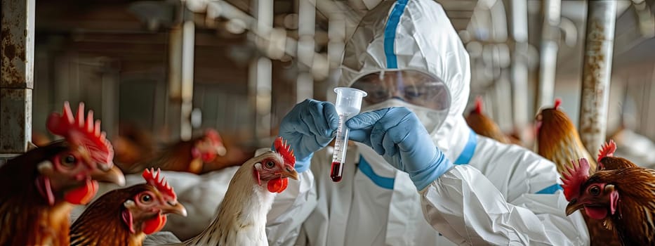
### How far does the spot at pixel (185, 150) lie from the point of view of this shot, in inches? No need to be exact. Format: JSON
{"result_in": 77}

### Looking at this photo, what's the depth of the spot at pixel (20, 171), in inches? No need to be exact. Format: JSON
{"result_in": 32}

### Am I right that the spot at pixel (369, 29) is closer to the camera than the test tube, or not? Format: JSON
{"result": false}

### need distance the blue latex glove at (400, 143) to the test tube at (345, 113)
In inches, please. No need to be exact. Format: JSON
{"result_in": 4}

### i need the depth for the blue latex glove at (400, 143)
In inches, please. No need to be exact. Format: JSON
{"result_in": 43}

### the spot at pixel (45, 183) vs the clear face shield, which is further away
Format: JSON
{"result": "clear face shield"}

### Tell me the distance between the clear face shield at (407, 94) and the spot at pixel (45, 183). In inches, please. No need to be exact. Format: JSON
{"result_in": 27}

